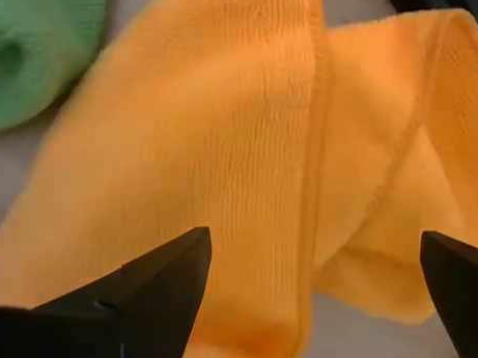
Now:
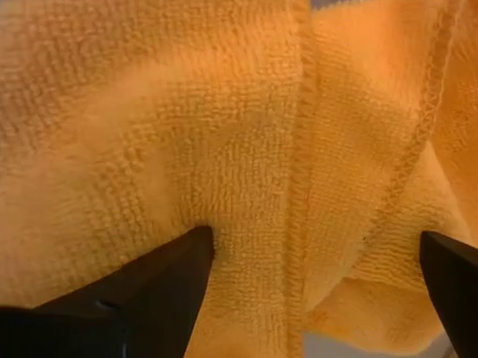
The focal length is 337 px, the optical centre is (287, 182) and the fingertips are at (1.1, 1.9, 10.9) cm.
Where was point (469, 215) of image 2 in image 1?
[466, 199]
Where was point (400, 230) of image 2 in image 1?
[398, 207]
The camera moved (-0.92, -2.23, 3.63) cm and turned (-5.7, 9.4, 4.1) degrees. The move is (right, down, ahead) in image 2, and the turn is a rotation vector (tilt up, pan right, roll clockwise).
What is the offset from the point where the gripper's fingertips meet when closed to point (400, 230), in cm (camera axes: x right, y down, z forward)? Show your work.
Match in image 1: (398, 207)
Lens distortion: small
Corrected for the turn = (398, 207) rotated by (5.7, -9.4, -4.1) degrees = (340, 167)
Disparity in y = 167 - 230 = -63 px
Pixels from centre = 167 - 182 = -15 px
Depth = (focal length · move down - pixels from centre · move ahead) / disparity = (337 · (-2.23) - (-15) · 3.63) / (-63) = (-751.51 - (-54.45)) / (-63) = -697.06 / (-63) = 11.1 cm
Right of the camera = (x - centre x) · depth / focal length = (400 - 287) · 11.1 / 337 = 3.7 cm
Down from the camera = (y - centre y) · depth / focal length = (230 - 182) · 11.1 / 337 = 1.6 cm
Offset = (right, down, depth) - fingertips = (3.7, 1.6, 11.1) - (1.1, 1.9, 10.9) = (2.6, -0.3, 0.2) cm
Between the fingers? maybe
